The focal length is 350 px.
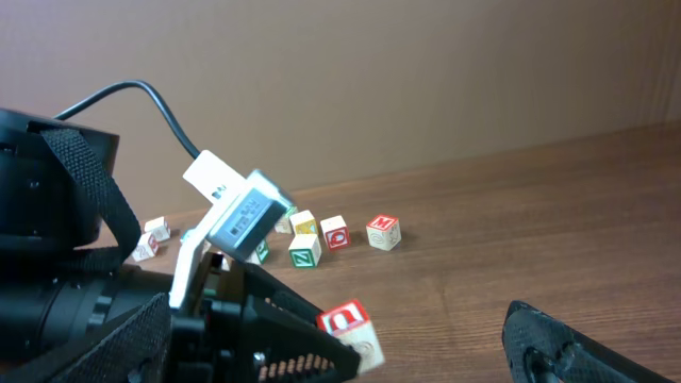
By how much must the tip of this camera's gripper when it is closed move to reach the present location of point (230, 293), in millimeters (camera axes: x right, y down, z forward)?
(-54, 17, 81)

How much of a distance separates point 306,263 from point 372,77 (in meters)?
0.321

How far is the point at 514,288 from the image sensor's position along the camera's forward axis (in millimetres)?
331

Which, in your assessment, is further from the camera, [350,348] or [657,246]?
[657,246]

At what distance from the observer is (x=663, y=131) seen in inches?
21.78

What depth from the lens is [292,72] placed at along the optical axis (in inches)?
22.13

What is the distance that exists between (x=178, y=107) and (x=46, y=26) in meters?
0.224

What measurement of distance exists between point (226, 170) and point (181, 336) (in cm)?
8.0

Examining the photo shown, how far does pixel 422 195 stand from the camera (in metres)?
0.534

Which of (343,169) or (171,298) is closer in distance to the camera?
(171,298)

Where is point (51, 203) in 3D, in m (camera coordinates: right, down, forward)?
(-0.128, 0.006, 0.153)

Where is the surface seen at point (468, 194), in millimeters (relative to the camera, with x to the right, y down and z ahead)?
(194, 5, 508)

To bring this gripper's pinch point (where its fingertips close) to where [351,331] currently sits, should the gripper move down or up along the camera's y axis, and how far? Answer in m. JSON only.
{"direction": "down", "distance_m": 0.047}

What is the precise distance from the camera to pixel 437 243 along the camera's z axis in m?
0.420

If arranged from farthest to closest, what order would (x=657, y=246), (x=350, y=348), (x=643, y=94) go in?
(x=643, y=94)
(x=657, y=246)
(x=350, y=348)

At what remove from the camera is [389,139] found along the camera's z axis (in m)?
0.608

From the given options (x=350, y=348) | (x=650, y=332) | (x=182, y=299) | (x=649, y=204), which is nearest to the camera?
(x=182, y=299)

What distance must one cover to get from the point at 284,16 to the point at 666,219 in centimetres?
55.3

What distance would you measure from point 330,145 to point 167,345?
1.759 ft

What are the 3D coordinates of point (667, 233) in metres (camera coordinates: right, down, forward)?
(0.342, 0.044, 0.353)

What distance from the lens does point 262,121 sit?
599mm

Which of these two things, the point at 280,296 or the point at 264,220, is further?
the point at 280,296

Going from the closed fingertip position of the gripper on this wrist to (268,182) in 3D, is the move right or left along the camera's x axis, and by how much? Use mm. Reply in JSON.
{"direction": "left", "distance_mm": 34}

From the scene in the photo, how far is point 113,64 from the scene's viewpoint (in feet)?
1.841

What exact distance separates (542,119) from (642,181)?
187mm

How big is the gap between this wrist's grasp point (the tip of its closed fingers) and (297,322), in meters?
0.094

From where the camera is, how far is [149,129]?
608 mm
